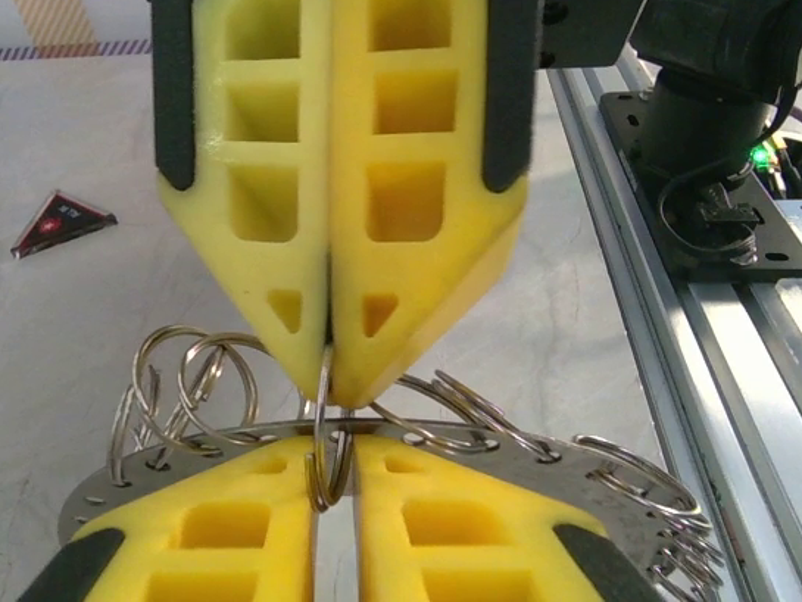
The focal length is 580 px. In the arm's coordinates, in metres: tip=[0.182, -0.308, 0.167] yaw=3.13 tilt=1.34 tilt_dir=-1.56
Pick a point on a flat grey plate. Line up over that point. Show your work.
Flat grey plate: at (521, 459)
Where the gripper would land: (335, 469)
Offset right in the picture ≈ 0.034 m
Offset up in the picture ≈ 0.010 m
Picture right, in the arm's axes = (cos(yaw), sin(yaw)) = (cos(3.13), sin(3.13)) = (-1.000, 0.012)
Picture up, in the arm's axes = (-sin(yaw), cos(yaw)) = (-0.012, -1.000)
Move = offset right × picture right + offset up × picture up = 0.034 × (-1.000, 0.012) + 0.010 × (-0.012, -1.000) = (-0.034, -0.010) m
New position = tip + move = (0.182, -0.308) + (-0.034, -0.010) = (0.148, -0.318) m
Distance to move = √((-0.034)² + (-0.010)²) = 0.035 m
Lined up to begin with (within 0.02 m)? 0.035 ≥ 0.02, so no
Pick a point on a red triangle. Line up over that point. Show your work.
Red triangle: at (59, 222)
Where the gripper would land: (335, 469)
Offset right in the picture ≈ -0.205 m
Offset up in the picture ≈ 0.272 m
Picture right, in the arm's axes = (cos(yaw), sin(yaw)) = (cos(3.13), sin(3.13)) = (-1.000, 0.012)
Picture up, in the arm's axes = (-sin(yaw), cos(yaw)) = (-0.012, -1.000)
Move = offset right × picture right + offset up × picture up = -0.205 × (-1.000, 0.012) + 0.272 × (-0.012, -1.000) = (0.202, -0.274) m
New position = tip + move = (0.182, -0.308) + (0.202, -0.274) = (0.384, -0.582) m
Distance to move = √(0.202² + (-0.274)²) = 0.340 m
Lined up to begin with (within 0.02 m)? 0.340 ≥ 0.02, so no
